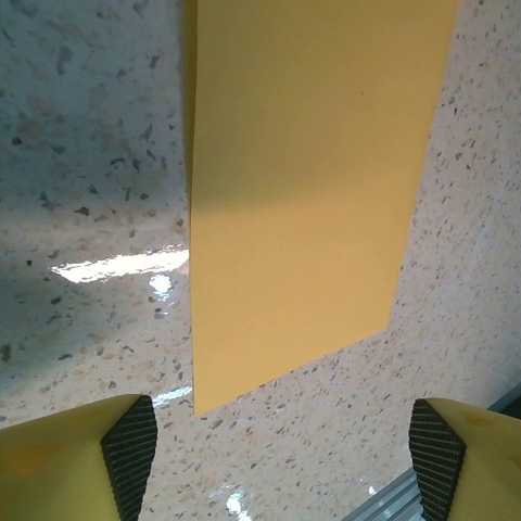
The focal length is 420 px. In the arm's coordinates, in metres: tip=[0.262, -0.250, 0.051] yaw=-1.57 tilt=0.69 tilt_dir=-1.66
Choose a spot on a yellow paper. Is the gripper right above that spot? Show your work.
Yellow paper: at (316, 92)
Where the gripper would land: (191, 323)
Offset right in the picture: about 0.044 m
Offset up in the picture: about 0.058 m
Picture right, in the arm's axes = (cos(yaw), sin(yaw)) = (cos(-1.57), sin(-1.57)) = (0.001, -1.000)
Picture up, in the arm's axes = (-sin(yaw), cos(yaw)) = (1.000, 0.001)
Move = offset right * picture right + offset up * picture up = 0.044 * (0.001, -1.000) + 0.058 * (1.000, 0.001) = (0.058, -0.044) m
New position = tip + move = (0.262, -0.250) + (0.058, -0.044) = (0.320, -0.294) m
Distance to move = sqrt(0.058^2 + (-0.044)^2) = 0.073 m
Lined up (within 0.02 m)? 0.073 >= 0.02, so no
